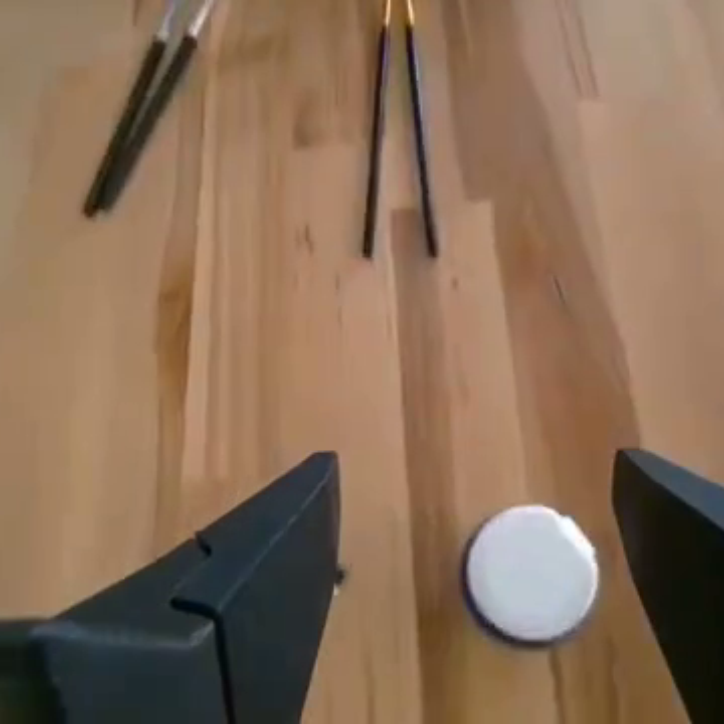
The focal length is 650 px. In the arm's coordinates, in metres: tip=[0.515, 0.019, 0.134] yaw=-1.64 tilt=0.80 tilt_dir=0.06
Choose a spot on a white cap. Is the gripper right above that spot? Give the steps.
White cap: pixel (531, 556)
Going straight down, the gripper lands at: (497, 514)
Gap right in the image ≈ 0.008 m
Gap up in the image ≈ -0.008 m
Image right, in the arm's axes = (cos(yaw), sin(yaw)) = (cos(-1.64), sin(-1.64)) = (-0.069, -0.998)
Image up, in the arm's axes = (-sin(yaw), cos(yaw)) = (0.998, -0.069)
Move = gap right · image right + gap up · image up = 0.008 · (-0.069, -0.998) + (-0.008) · (0.998, -0.069) = (-0.009, -0.007) m
New position = tip + move = (0.515, 0.019) + (-0.009, -0.007) = (0.506, 0.012) m
Distance to move = √((-0.009)² + (-0.007)²) = 0.011 m
Lined up (within 0.02 m)? 0.011 < 0.02, so yes
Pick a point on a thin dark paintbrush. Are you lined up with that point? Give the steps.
Thin dark paintbrush: pixel (385, 33)
Going straight down, the gripper lands at: (497, 514)
Gap right in the image ≈ -0.048 m
Gap up in the image ≈ 0.255 m
Image right, in the arm's axes = (cos(yaw), sin(yaw)) = (cos(-1.64), sin(-1.64)) = (-0.069, -0.998)
Image up, in the arm's axes = (-sin(yaw), cos(yaw)) = (0.998, -0.069)
Move = gap right · image right + gap up · image up = -0.048 · (-0.069, -0.998) + 0.255 · (0.998, -0.069) = (0.258, 0.030) m
New position = tip + move = (0.515, 0.019) + (0.258, 0.030) = (0.773, 0.049) m
Distance to move = √(0.258² + 0.030²) = 0.260 m
Lined up (within 0.02 m)? 0.260 ≥ 0.02, so no
